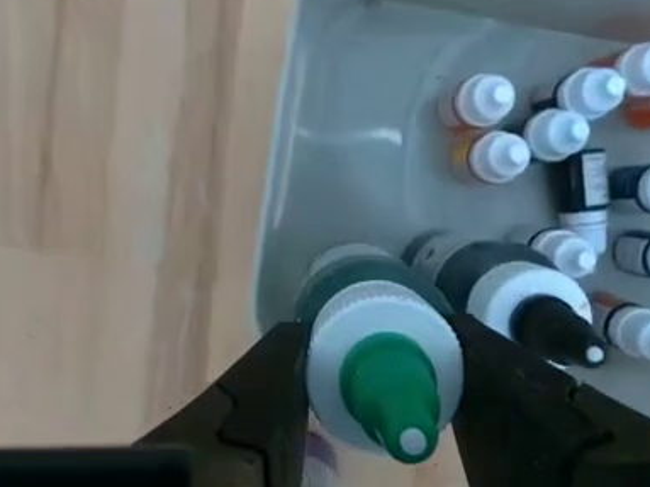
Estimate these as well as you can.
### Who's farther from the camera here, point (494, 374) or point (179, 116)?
point (179, 116)

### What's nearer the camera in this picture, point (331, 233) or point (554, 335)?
point (554, 335)

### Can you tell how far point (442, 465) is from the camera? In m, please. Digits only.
0.239

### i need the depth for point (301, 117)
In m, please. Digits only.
0.220

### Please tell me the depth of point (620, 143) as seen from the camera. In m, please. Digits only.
0.226

